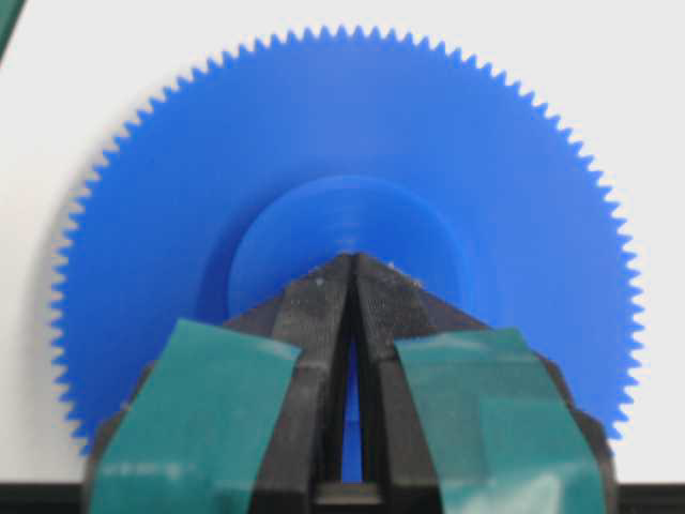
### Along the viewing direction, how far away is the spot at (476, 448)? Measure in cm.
6.5 cm

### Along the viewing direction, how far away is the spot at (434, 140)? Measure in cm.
16.2 cm

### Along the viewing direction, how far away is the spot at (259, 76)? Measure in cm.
16.2 cm

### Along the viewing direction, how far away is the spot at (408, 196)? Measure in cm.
16.2 cm

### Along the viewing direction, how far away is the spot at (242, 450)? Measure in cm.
6.5 cm

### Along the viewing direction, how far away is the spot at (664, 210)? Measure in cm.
15.5 cm

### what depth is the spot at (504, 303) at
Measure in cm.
16.1 cm

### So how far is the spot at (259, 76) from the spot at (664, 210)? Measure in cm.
9.9 cm

